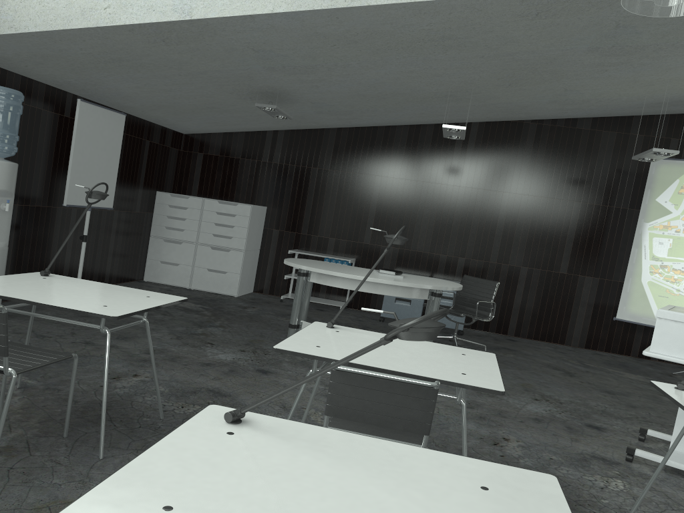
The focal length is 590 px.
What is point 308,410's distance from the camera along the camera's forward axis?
2.92 metres

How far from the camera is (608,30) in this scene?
4055 millimetres

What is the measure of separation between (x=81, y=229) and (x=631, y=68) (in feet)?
18.0

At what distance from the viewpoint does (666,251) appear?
6.27 m

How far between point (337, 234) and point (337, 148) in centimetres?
111

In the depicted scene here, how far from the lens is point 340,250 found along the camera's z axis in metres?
7.74

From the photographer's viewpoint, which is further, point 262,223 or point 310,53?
point 262,223

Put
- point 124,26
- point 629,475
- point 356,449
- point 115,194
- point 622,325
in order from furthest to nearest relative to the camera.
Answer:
point 622,325, point 115,194, point 124,26, point 629,475, point 356,449

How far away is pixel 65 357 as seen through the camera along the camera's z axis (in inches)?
104

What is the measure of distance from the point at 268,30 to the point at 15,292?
7.80 ft

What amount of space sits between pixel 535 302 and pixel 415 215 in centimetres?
183

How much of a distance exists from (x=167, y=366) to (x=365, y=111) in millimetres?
3841

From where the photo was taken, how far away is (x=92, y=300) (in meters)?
2.73

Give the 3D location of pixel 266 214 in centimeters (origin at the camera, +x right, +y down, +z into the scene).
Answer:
(-100, -57, 790)

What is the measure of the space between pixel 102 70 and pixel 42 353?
10.2 ft

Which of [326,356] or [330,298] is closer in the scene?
[326,356]

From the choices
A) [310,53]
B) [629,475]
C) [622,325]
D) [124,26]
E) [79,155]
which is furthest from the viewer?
[622,325]

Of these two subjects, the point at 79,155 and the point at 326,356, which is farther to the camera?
the point at 79,155

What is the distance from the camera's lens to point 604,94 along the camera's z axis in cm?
594

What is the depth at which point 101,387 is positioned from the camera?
3.50 meters

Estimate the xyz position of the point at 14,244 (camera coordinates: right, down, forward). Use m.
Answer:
(-2.93, -0.11, 5.30)

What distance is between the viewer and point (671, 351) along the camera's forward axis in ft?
11.1

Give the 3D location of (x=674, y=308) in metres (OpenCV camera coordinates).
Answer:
(2.03, 0.32, 3.62)
